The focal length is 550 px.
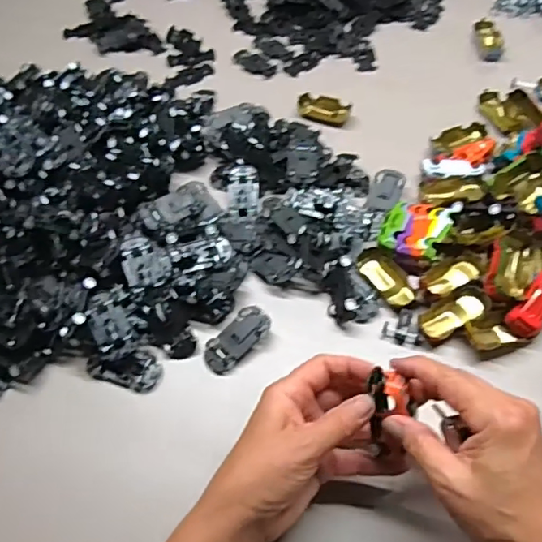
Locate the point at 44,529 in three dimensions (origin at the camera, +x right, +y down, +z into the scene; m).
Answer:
(-0.202, 0.231, 0.488)

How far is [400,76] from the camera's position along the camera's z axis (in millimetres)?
696

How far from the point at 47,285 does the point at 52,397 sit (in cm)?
10.1

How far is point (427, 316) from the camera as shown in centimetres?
47.7

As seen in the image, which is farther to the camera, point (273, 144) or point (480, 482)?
point (273, 144)

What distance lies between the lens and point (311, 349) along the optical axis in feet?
1.59

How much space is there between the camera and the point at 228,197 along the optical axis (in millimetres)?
584

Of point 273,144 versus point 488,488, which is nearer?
point 488,488

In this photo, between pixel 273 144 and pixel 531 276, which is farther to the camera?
pixel 273 144

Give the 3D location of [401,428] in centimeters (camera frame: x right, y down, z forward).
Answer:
(8.5, 10.2, 35.5)

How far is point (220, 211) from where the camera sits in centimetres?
57.1

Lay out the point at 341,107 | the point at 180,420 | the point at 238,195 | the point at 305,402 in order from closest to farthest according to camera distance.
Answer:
the point at 305,402
the point at 180,420
the point at 238,195
the point at 341,107

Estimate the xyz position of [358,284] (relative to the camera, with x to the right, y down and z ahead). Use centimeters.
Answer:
(8.0, 1.2, 50.0)

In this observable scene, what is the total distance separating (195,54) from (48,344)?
454mm

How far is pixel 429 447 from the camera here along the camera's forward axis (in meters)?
0.33

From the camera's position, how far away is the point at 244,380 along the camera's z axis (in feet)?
1.53

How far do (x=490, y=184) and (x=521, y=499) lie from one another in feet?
1.10

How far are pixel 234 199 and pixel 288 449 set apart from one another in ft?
0.98

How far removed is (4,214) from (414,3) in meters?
0.61

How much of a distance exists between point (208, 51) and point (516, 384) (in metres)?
0.57

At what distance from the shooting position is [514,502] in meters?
0.29

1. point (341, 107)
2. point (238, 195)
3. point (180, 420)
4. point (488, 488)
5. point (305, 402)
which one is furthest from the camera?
point (341, 107)

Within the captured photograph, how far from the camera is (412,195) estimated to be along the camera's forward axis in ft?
1.85
